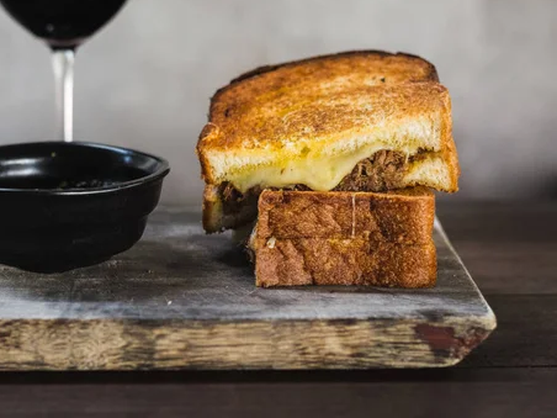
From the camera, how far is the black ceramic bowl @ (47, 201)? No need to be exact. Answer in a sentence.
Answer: I'd estimate 29 in.
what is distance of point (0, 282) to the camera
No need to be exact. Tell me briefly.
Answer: 30 in.
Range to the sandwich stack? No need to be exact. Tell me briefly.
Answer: Approximately 31 in.
